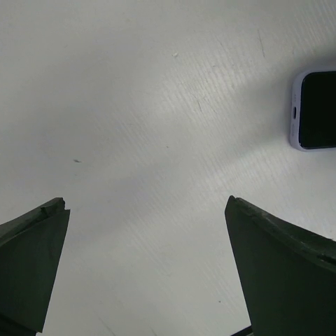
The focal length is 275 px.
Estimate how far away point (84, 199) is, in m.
0.274
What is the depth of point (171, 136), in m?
0.261
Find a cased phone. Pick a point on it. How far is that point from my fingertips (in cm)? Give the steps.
Where the fingertips would meet: at (149, 203), depth ~ 14.9 cm
Cased phone: at (333, 108), depth ~ 25.2 cm
Forward = object depth - fingertip depth = 25.2 - 14.9 = 10.3 cm
Right of the fingertips ~ 17.1 cm
Down from the fingertips ~ -7.5 cm
Straight-line distance = sqrt(forward**2 + right**2 + down**2) = sqrt(10.3**2 + 17.1**2 + (-7.5)**2) = 21.3 cm
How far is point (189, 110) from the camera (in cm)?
25.6
